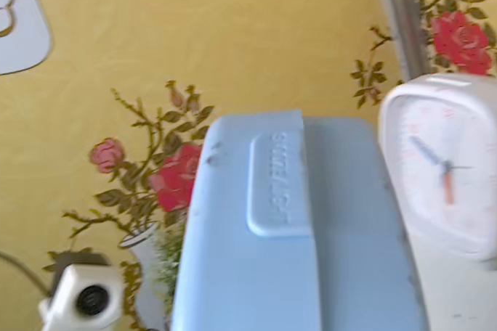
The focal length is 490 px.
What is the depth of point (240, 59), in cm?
76.0
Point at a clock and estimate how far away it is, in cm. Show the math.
Location: (461, 125)
Endpoints: (463, 75), (463, 255)
Size in pixels = 255 - 75 = 180 px
Actual size ~ 9.9 cm
Distance from the camera = focal length * actual size / size in pixels = 490 * 9.9 / 180 = 26.9 cm
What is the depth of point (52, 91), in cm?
65.0
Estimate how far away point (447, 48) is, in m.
0.836
